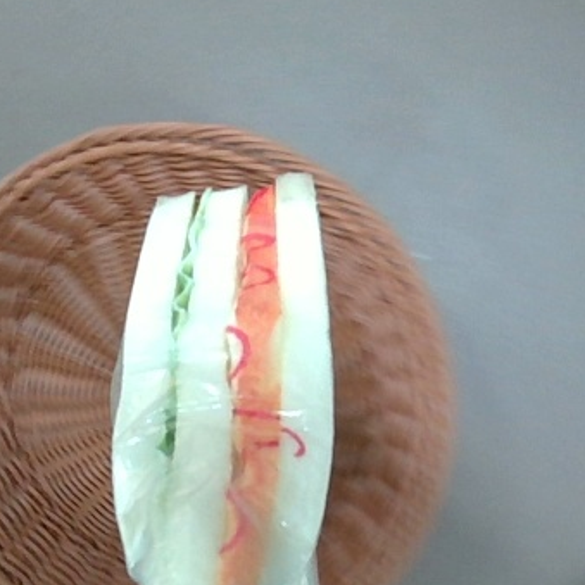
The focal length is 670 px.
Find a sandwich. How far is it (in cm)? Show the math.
Pixel: (221, 454)
Opposite edges: (113, 442), (332, 442)
Size in the image = 332 - 113 = 219 px
Real size ≈ 4.7 cm
Distance = focal length * real size / size in the image = 670 * 4.7 / 219 = 14.4 cm
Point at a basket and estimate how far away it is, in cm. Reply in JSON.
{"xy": [7, 402], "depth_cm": 40.5}
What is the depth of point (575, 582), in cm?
39.1
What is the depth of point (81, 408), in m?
0.400
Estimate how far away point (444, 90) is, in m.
0.365
